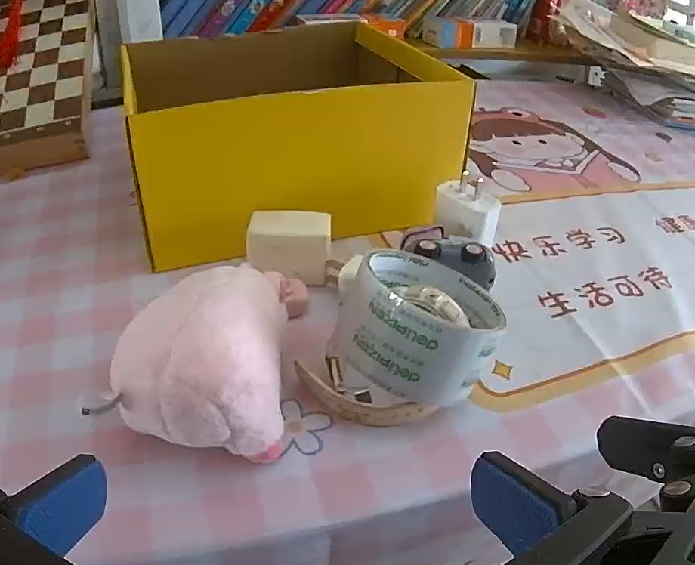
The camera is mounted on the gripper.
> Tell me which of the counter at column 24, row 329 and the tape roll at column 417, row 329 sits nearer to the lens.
the tape roll
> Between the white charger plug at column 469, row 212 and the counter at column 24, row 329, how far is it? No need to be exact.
31 cm
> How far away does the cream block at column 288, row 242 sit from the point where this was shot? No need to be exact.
35 cm
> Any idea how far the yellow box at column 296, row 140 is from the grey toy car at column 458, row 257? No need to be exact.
13 cm
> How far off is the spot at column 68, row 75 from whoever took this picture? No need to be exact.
52 cm
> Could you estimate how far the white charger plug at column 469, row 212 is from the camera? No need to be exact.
37 cm
